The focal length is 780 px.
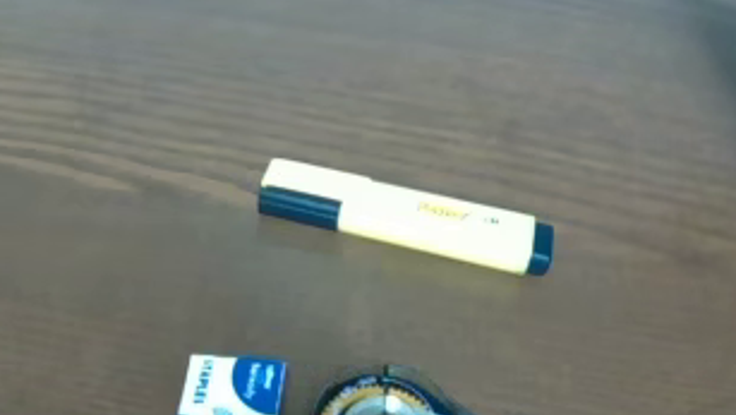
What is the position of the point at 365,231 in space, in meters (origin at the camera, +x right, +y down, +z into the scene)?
(-0.002, 0.010, 0.309)

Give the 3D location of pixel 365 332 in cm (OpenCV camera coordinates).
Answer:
(-0.1, 4.5, 27.9)

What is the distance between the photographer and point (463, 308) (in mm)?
293

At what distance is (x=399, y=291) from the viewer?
0.295m

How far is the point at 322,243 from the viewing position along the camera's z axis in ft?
1.012

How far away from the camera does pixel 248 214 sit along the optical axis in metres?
0.315

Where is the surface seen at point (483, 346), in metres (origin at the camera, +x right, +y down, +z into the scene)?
(0.041, 0.050, 0.280)

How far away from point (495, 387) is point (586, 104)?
18.4 centimetres

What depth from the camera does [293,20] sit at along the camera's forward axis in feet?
1.402

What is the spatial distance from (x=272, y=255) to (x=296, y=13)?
0.183 meters

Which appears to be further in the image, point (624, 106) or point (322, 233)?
point (624, 106)

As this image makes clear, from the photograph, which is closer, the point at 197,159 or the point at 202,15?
the point at 197,159

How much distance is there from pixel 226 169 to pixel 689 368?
197mm

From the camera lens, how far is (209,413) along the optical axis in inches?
9.04

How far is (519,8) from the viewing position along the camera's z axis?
46.3 centimetres

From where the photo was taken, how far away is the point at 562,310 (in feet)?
0.976

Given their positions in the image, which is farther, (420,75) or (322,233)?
(420,75)

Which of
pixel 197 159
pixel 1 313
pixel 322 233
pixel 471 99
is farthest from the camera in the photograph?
pixel 471 99

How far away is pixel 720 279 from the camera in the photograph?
1.049 feet

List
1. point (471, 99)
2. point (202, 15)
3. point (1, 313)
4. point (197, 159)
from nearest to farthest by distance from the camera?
point (1, 313), point (197, 159), point (471, 99), point (202, 15)

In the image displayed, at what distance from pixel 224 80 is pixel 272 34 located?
0.049 metres

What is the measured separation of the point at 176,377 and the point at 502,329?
11.8 cm
